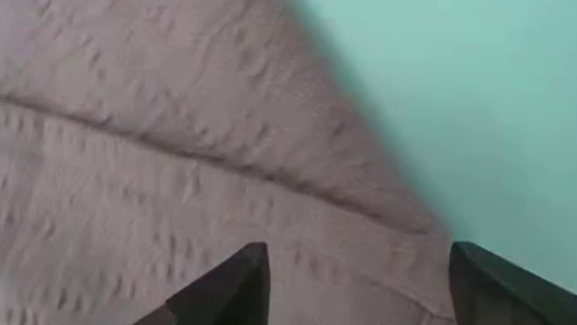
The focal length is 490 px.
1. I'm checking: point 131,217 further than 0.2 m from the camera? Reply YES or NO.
NO
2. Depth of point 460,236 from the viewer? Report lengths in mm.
121 mm
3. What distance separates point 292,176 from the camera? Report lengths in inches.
5.4 in
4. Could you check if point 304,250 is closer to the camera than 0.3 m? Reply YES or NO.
YES
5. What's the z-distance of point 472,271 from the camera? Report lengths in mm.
89 mm
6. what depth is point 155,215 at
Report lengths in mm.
155 mm
